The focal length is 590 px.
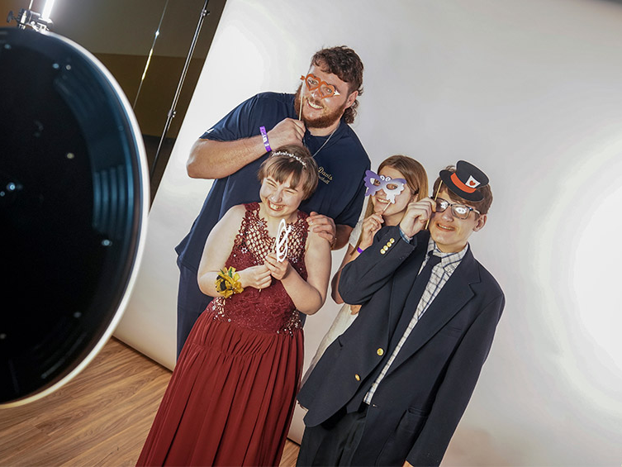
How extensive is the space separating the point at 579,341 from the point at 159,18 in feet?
8.51

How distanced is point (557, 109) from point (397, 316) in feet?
3.34

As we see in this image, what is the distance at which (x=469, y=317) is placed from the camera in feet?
7.38

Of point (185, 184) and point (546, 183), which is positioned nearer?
point (546, 183)

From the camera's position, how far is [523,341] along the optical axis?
7.71 ft

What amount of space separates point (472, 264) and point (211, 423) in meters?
1.23

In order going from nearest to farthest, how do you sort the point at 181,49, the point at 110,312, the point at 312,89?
the point at 110,312 < the point at 312,89 < the point at 181,49

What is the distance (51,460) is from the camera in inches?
95.1

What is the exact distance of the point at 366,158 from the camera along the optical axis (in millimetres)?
2605

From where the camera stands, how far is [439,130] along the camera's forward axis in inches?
98.6

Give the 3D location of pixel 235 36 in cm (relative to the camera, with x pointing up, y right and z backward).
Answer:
(99, -38, -297)

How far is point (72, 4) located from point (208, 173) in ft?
3.78

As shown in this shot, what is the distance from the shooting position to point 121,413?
114 inches

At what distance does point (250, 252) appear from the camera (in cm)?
252

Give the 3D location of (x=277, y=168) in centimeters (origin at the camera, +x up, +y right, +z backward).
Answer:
(28, -15, -255)

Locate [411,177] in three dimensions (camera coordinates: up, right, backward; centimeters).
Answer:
(24, 42, -250)

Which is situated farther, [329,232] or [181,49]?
[181,49]

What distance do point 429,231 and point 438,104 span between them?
56 centimetres

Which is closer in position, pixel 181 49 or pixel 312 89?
pixel 312 89

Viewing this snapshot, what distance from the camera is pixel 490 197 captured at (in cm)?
239

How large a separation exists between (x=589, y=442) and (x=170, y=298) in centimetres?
204

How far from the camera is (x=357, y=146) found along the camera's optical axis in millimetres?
2610

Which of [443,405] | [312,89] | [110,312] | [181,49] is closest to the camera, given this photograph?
[110,312]
